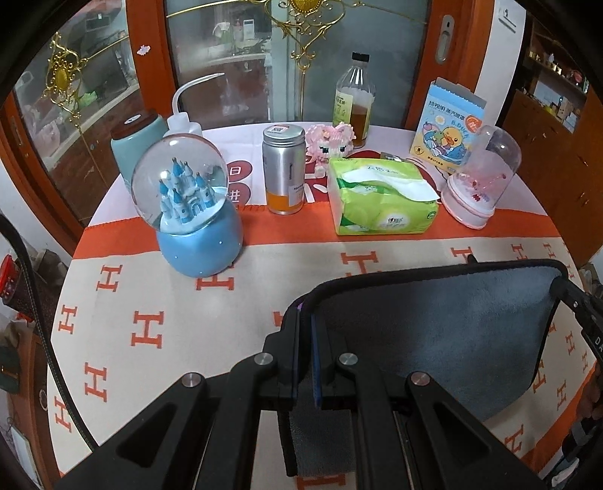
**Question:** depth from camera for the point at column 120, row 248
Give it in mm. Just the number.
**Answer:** 276

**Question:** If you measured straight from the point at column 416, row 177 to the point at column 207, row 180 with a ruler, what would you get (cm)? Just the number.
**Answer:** 25.9

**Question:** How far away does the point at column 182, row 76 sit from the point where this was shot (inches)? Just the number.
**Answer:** 14.9

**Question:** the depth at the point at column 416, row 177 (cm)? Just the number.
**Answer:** 27.4

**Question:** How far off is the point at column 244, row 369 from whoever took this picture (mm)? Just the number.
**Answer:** 67

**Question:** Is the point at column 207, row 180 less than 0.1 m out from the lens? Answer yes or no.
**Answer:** No

